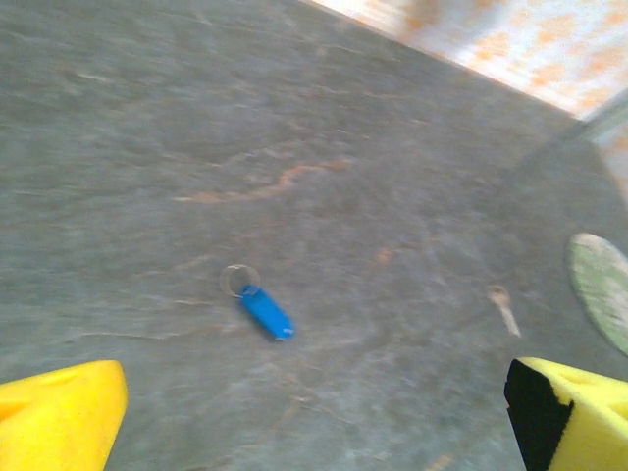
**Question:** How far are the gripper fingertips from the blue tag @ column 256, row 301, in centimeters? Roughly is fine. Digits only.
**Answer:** 18

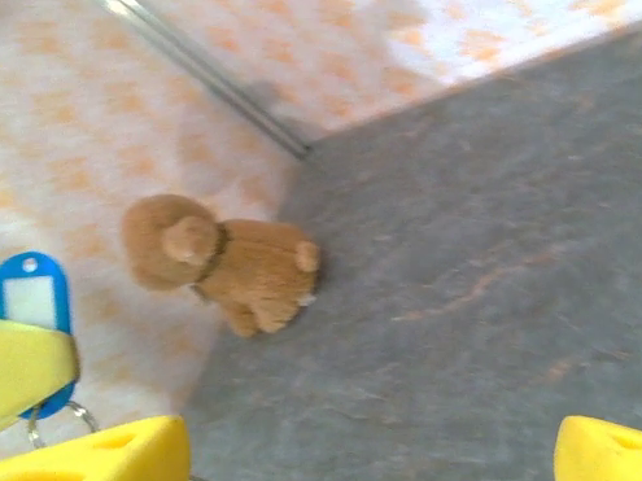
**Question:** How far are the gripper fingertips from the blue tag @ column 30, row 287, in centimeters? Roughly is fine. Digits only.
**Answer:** 11

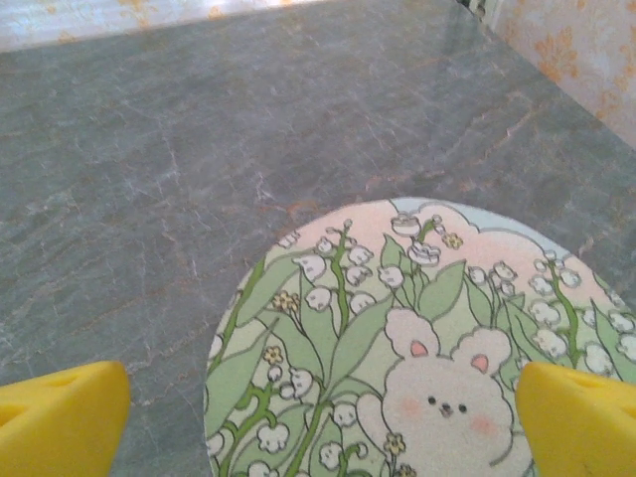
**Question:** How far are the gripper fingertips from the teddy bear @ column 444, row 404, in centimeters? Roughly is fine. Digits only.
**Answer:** 8

